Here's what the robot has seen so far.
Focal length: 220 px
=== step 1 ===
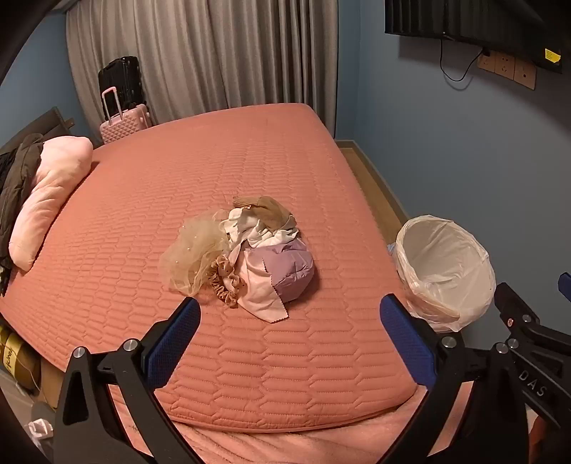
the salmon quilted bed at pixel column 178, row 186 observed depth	57.7 cm
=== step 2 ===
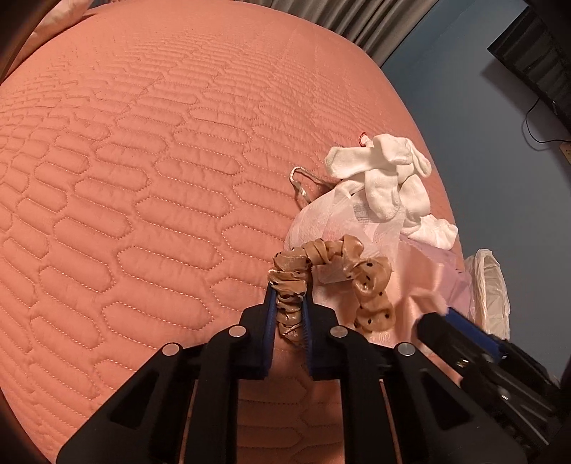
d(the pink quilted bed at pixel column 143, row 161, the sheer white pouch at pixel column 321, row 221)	13.8 cm
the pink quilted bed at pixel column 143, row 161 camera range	13.2 cm
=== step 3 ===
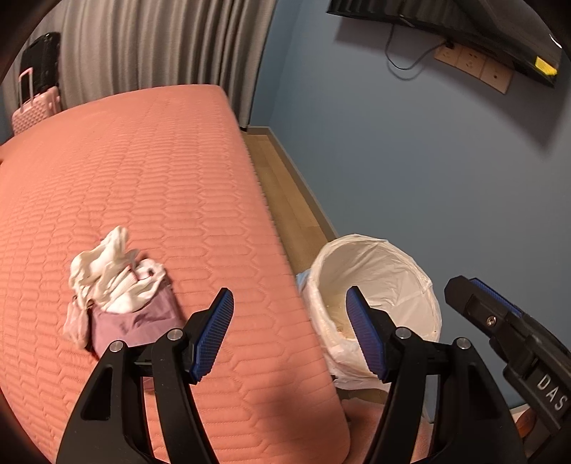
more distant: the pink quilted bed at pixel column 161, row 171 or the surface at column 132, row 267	the pink quilted bed at pixel column 161, row 171
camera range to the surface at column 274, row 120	153.0 cm
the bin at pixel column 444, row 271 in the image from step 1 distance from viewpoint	47.2 cm
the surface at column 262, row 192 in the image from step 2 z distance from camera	16.1 cm
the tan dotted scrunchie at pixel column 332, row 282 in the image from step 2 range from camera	10.6 cm
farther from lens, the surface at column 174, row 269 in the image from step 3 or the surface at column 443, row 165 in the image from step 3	the surface at column 443, row 165 in the image from step 3
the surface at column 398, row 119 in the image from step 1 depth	100.1 cm
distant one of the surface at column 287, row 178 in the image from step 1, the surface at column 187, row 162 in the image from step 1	the surface at column 187, row 162 in the image from step 1
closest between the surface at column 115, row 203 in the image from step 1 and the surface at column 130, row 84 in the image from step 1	the surface at column 115, row 203 in the image from step 1
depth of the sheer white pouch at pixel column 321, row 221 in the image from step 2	13.1 cm
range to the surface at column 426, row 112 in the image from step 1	74.7 cm
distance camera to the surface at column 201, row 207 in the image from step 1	50.0 cm
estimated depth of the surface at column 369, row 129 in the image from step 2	28.0 cm
